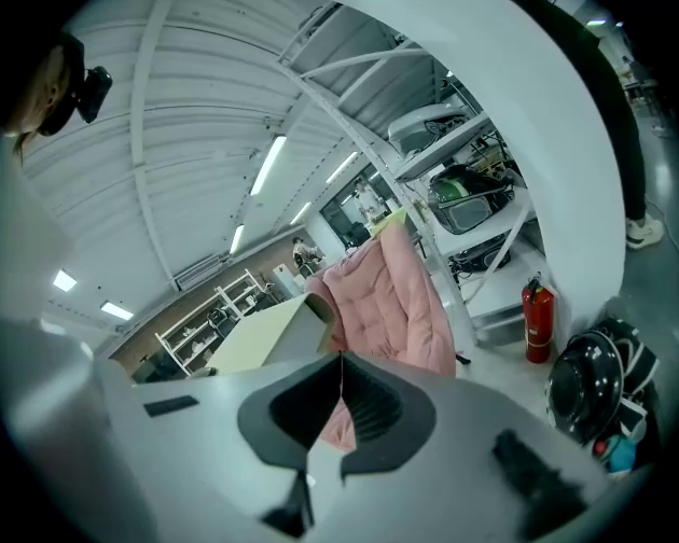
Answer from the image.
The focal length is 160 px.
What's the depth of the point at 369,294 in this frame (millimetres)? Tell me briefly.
Close to 787mm.
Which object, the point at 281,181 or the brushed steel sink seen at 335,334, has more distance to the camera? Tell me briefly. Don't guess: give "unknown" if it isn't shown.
unknown
